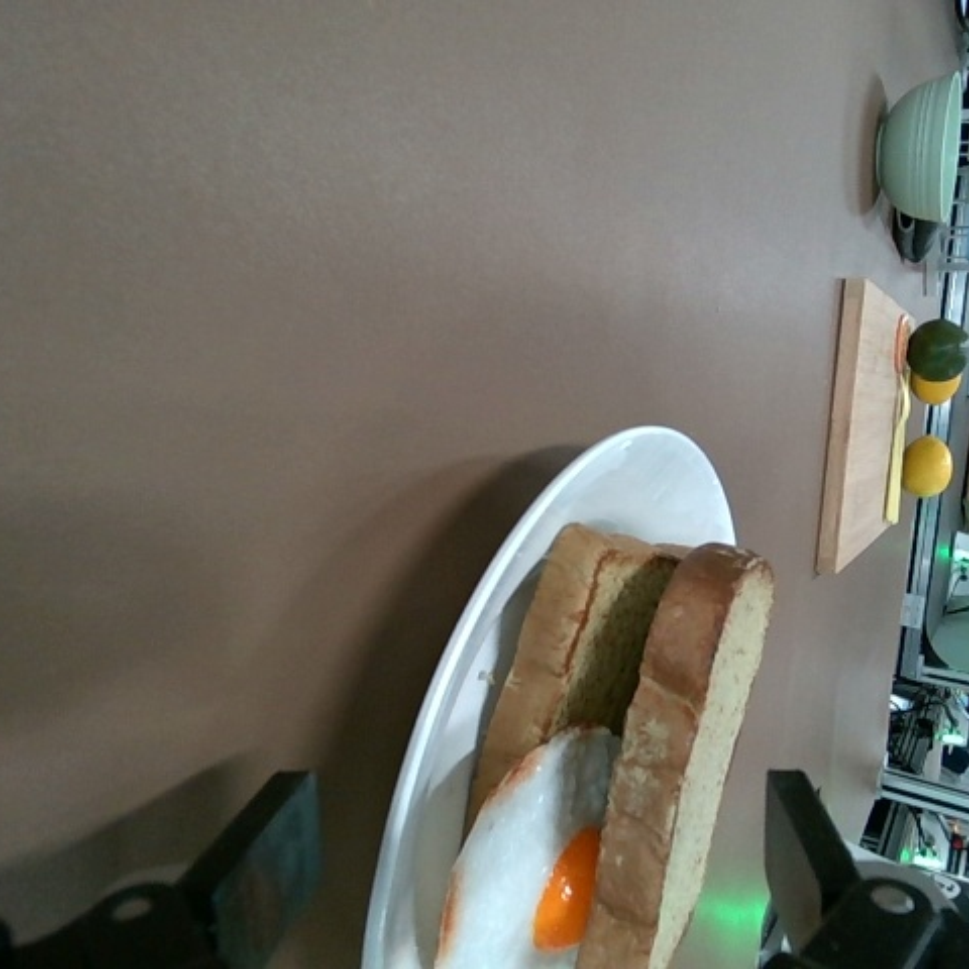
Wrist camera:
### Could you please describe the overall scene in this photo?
The photo, which appears turned on its side, shows a brownish tabletop with a white plate holding bread and a fried egg near the dark gripper fingers. Farther away are a wooden board, some round yellow and dark green items, and a pale green bowl. Metal framing and some equipment with green lights can be seen in the background.

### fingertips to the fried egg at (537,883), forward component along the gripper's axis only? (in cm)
4.3 cm

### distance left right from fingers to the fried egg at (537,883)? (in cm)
Left 0.4 cm

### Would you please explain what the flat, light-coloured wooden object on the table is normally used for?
It is a cutting board, normally used as a surface for chopping or slicing food.

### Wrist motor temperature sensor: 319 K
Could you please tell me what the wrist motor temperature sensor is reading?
The wrist motor temperature sensor is reading 319 K.

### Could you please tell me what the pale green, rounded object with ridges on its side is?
A bowl.

